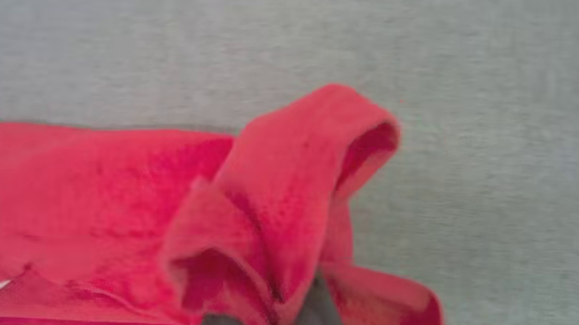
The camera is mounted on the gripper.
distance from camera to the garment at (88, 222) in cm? 16.6 cm
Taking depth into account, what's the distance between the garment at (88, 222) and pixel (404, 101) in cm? 17.1 cm
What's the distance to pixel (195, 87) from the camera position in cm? 18.6 cm
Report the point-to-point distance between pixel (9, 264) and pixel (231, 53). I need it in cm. 16.0 cm
